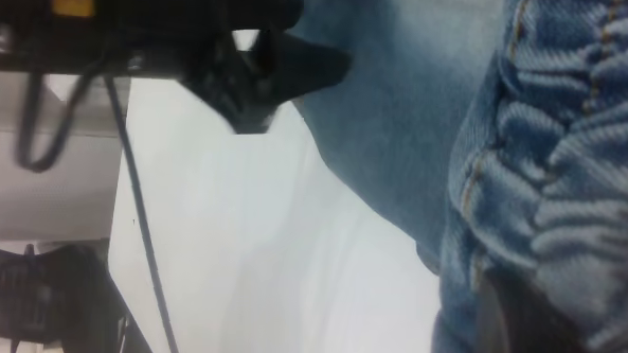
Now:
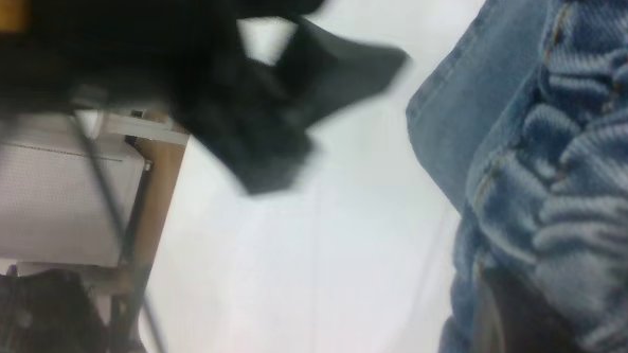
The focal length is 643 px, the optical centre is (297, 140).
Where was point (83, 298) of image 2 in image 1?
[100, 269]
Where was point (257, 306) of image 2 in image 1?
[188, 230]
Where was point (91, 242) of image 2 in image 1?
[104, 217]
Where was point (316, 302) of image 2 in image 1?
[226, 216]
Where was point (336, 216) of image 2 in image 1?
[234, 139]
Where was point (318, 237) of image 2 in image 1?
[224, 160]
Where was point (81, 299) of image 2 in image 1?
[98, 270]
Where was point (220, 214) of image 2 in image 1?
[157, 156]
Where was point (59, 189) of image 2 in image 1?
[67, 169]
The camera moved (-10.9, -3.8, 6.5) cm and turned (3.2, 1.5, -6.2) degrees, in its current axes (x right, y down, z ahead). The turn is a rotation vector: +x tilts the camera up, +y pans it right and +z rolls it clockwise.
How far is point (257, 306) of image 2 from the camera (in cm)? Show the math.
In image 1: (188, 230)
Lens distortion: small
Without the rotation = (188, 230) rotated by (-3.2, -1.5, 6.2) degrees = (158, 254)
Disparity in x = 158 - 257 = -99 px
Pixels from centre = 158 - 297 = -139 px
Depth = (focal length * move right - pixels from centre * move ahead) / disparity = (643 * (-10.9) - (-139) * 6.5) / (-99) = (-7008.7 - (-903.5)) / (-99) = -6105.2 / (-99) = 61.7 cm
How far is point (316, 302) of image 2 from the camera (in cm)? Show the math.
In image 1: (226, 216)
Lens distortion: small
Without the rotation = (226, 216) rotated by (-3.2, -1.5, 6.2) degrees = (198, 244)
Disparity in x = 198 - 316 = -118 px
Pixels from centre = 198 - 297 = -99 px
Depth = (focal length * move right - pixels from centre * move ahead) / disparity = (643 * (-10.9) - (-99) * 6.5) / (-118) = (-7008.7 - (-643.5)) / (-118) = -6365.2 / (-118) = 53.9 cm
